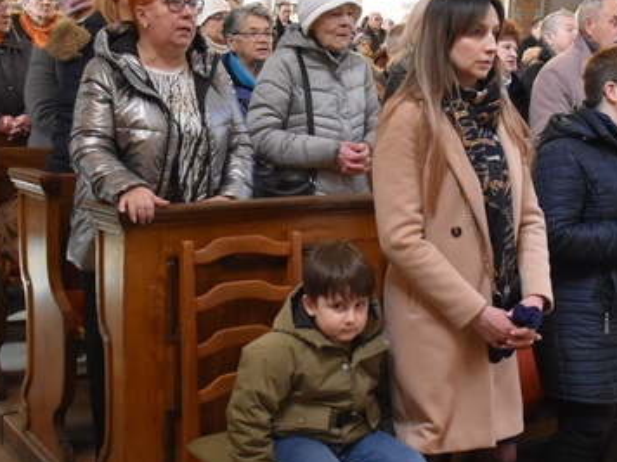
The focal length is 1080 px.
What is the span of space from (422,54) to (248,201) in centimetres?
59

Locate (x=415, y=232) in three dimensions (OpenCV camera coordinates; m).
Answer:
(0.23, 0.00, 2.34)

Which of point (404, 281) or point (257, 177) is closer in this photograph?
point (404, 281)

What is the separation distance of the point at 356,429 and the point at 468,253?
47 centimetres

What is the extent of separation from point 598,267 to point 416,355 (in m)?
0.60

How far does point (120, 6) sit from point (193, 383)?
51.7 inches

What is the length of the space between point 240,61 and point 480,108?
1.41 m

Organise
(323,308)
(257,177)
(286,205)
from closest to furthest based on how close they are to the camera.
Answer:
(323,308) < (286,205) < (257,177)

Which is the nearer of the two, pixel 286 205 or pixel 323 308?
pixel 323 308

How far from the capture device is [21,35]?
15.9ft

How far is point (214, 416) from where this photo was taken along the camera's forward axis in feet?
9.10

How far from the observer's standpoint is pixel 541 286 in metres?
2.49

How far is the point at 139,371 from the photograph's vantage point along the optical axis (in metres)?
2.66

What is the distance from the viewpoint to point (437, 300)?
232 cm

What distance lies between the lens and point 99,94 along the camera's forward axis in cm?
277

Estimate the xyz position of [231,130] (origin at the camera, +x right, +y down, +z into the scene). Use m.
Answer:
(-0.21, -0.28, 3.00)

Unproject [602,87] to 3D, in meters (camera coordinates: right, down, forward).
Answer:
(0.75, -0.37, 2.77)

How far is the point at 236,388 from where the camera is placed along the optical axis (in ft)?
7.61

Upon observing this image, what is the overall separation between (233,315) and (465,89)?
837 millimetres

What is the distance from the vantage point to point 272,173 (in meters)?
3.23

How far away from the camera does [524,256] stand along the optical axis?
2.53 meters

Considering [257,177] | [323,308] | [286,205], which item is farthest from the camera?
[257,177]

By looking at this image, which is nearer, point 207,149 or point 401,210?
point 401,210
